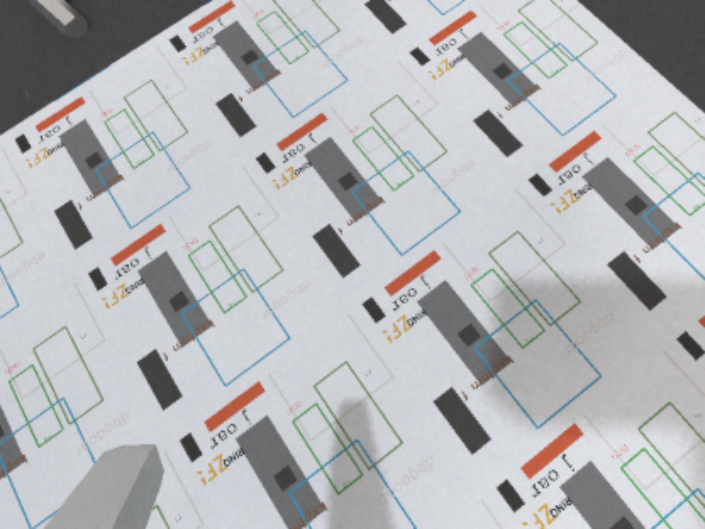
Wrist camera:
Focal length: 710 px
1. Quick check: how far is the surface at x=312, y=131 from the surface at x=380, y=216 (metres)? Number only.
0.033
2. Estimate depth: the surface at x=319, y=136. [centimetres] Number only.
19.7
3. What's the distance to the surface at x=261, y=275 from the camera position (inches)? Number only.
7.3
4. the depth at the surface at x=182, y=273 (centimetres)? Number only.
19.2
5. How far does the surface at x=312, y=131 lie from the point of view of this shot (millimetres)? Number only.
198
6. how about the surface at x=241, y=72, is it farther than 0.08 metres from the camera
yep
